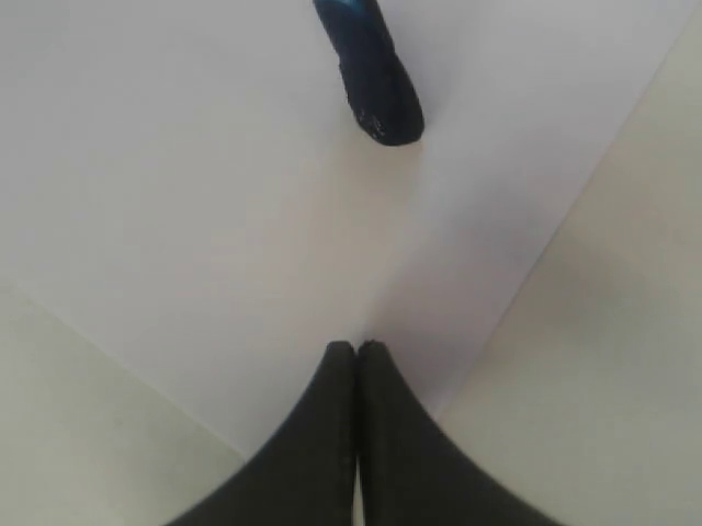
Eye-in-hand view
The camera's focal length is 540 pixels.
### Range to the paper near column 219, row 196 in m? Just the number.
0.143

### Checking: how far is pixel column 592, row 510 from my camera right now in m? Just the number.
0.120

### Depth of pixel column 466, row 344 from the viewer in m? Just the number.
0.131

